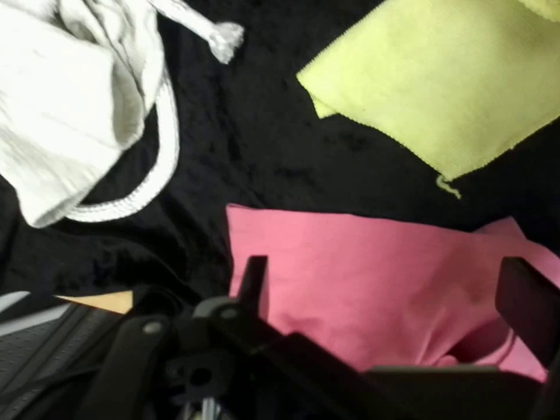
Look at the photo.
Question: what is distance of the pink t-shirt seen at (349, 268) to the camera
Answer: Roughly 12.1 inches from the viewpoint.

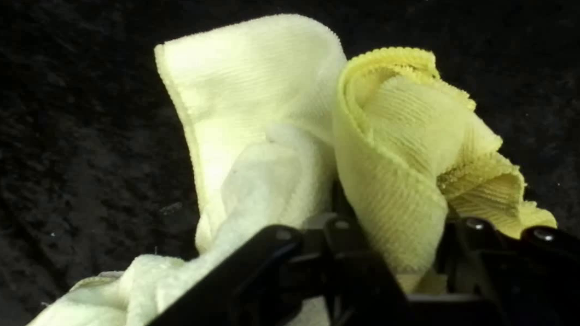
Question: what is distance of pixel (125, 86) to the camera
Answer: Roughly 9.2 inches from the viewpoint.

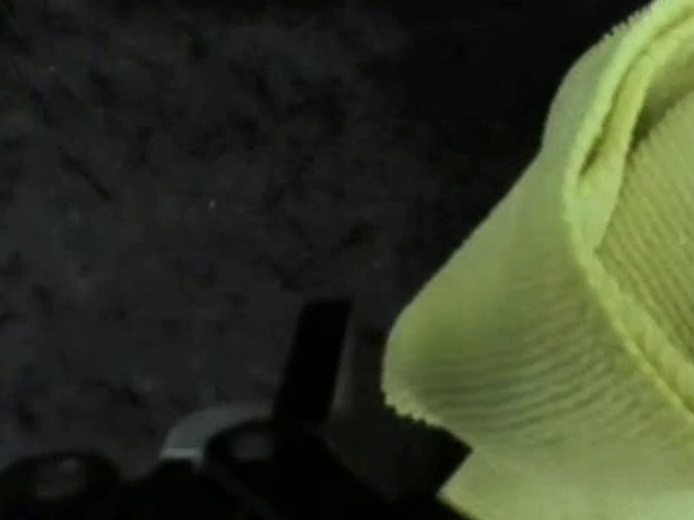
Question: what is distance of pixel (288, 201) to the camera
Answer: Roughly 9.2 inches from the viewpoint.

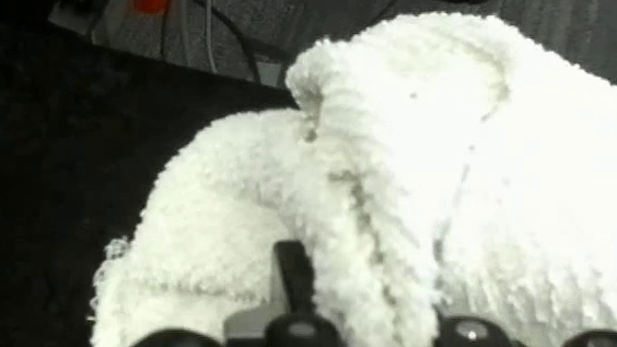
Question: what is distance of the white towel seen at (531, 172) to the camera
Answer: Roughly 6.5 inches from the viewpoint.

